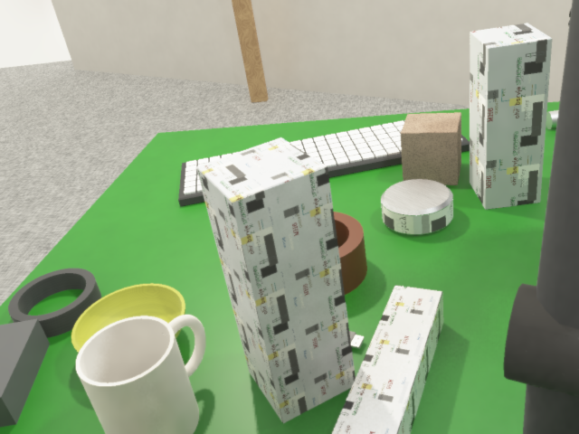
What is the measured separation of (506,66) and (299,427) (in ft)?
1.403

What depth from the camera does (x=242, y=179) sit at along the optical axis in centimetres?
39.9

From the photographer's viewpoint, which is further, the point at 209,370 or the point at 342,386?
the point at 209,370

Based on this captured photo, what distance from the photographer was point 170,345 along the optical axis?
1.484 feet

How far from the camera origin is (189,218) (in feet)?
2.656

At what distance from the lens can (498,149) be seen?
67.2 centimetres

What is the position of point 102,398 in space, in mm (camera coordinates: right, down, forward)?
(-139, 135, 434)

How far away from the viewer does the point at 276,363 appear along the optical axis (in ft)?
1.472

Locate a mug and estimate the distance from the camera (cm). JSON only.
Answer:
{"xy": [149, 391], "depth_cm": 43.7}

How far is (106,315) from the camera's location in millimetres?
614

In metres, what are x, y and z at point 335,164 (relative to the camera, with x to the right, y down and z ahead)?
(0.067, -0.077, 0.849)

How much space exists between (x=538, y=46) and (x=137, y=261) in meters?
0.526

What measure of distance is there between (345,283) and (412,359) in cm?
15.1

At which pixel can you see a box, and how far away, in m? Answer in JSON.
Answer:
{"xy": [431, 147], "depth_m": 0.757}

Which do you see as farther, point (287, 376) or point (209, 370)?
point (209, 370)

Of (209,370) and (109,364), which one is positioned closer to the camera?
(109,364)

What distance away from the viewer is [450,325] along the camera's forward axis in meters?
0.550

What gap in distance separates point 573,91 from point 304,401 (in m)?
0.320

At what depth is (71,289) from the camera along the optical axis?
70.1cm
